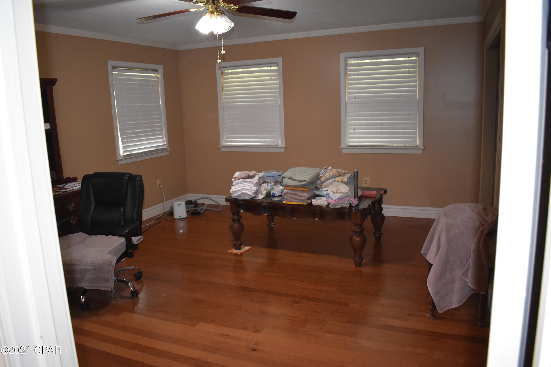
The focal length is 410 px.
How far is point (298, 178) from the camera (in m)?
3.96
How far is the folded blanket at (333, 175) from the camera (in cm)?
393.7
